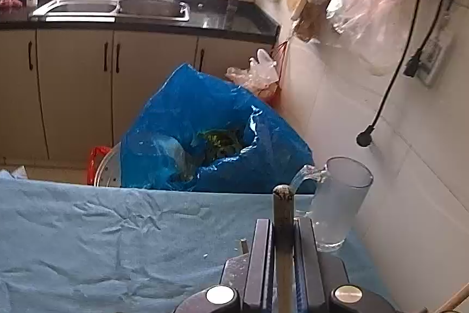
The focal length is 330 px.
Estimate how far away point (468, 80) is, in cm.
50.4
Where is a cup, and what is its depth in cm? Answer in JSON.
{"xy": [342, 180], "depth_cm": 51.9}
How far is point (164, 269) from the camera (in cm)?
44.1
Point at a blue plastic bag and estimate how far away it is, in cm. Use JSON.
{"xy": [165, 145], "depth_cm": 76.5}
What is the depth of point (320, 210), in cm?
52.9
